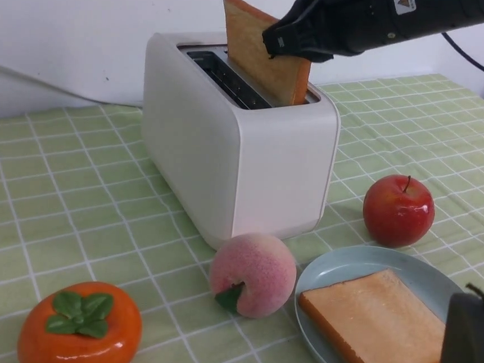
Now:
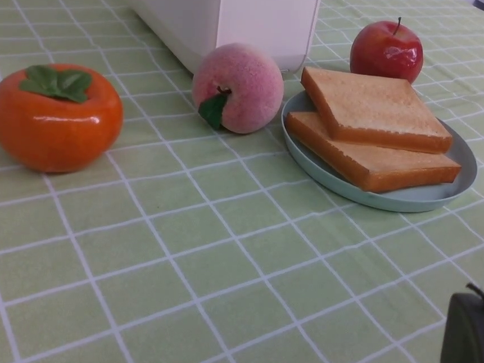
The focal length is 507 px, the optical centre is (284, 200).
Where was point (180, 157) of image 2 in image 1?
[196, 355]
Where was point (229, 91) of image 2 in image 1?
[243, 283]
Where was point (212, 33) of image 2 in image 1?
[228, 221]
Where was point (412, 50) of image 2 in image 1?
[423, 207]
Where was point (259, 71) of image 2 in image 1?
[272, 269]
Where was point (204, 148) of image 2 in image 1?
[219, 339]
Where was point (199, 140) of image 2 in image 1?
[215, 329]
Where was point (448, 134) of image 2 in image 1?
hidden
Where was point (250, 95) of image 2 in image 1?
[263, 293]
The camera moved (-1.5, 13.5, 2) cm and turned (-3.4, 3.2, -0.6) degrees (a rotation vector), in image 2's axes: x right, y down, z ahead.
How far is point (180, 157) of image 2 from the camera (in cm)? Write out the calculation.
Match in image 1: (196, 355)
Lens distortion: small
Corrected for the turn = (196, 355) rotated by (3.4, -3.2, 0.6) degrees = (167, 323)
Disparity in y = 323 - 157 = 166 px
Pixels from centre = 323 - 200 = 123 px
Depth = (focal length * move down - pixels from centre * move ahead) / disparity = (507 * 13.5 - 123 * 2) / 166 = (6844.5 - 246) / 166 = 6598.5 / 166 = 39.8 cm
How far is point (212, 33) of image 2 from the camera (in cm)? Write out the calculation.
Match in image 1: (228, 221)
Lens distortion: small
Corrected for the turn = (228, 221) rotated by (3.4, -3.2, 0.6) degrees = (199, 190)
Disparity in y = 190 - 33 = 157 px
Pixels from centre = 190 - 200 = -10 px
Depth = (focal length * move down - pixels from centre * move ahead) / disparity = (507 * 13.5 - (-10) * 2) / 157 = (6844.5 - (-20)) / 157 = 6864.5 / 157 = 43.7 cm
